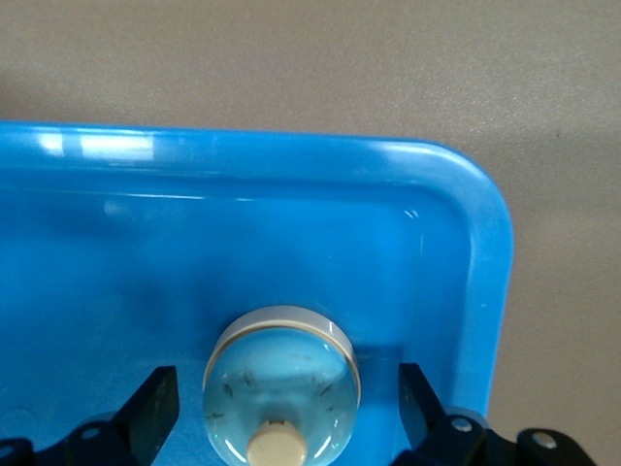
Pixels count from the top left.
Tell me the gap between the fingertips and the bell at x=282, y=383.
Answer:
Something like 38 mm.
